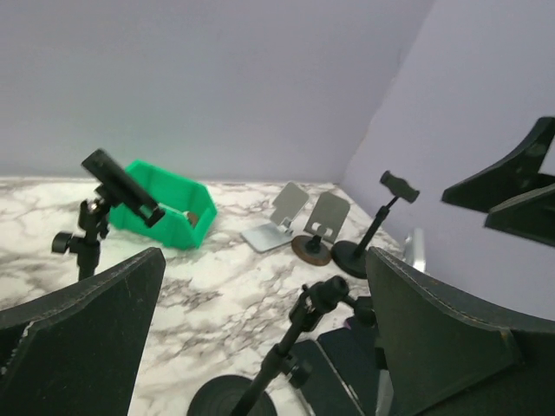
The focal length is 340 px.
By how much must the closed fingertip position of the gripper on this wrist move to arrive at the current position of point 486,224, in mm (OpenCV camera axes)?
(152, -10, 88)

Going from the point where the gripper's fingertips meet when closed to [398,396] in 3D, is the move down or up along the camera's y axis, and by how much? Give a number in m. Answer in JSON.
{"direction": "down", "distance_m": 0.042}

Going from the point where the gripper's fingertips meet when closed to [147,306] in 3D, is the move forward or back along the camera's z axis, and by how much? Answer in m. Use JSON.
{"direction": "back", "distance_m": 0.019}

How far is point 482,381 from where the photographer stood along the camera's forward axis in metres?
0.065

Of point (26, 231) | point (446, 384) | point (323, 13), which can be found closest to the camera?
point (446, 384)

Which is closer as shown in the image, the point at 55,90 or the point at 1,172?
the point at 55,90

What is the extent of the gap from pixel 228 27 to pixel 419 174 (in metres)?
0.593

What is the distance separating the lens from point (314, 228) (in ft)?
2.336

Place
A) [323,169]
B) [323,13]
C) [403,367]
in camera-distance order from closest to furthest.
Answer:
[403,367], [323,13], [323,169]

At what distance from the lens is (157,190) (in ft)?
2.191

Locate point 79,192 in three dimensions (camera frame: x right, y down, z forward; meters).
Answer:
(-0.378, -0.037, 0.634)

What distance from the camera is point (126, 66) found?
0.589 meters

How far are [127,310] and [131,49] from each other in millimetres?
595

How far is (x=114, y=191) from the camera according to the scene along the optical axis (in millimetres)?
316

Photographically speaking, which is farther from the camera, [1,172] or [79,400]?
[1,172]

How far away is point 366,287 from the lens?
713mm

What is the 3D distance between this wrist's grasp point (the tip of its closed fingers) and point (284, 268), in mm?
528

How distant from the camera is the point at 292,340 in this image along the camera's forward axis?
31.5 cm

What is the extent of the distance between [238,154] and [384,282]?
2.457ft

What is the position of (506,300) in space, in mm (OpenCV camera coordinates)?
(500, 195, 743)

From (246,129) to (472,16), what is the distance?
58.8 cm

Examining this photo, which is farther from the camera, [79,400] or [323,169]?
[323,169]

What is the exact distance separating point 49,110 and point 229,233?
382mm

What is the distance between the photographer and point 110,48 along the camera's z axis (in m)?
0.559

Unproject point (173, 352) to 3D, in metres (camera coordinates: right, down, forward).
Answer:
(-0.143, 0.186, 0.450)

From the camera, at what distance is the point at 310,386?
471 millimetres

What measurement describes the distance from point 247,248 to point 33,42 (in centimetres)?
48.0
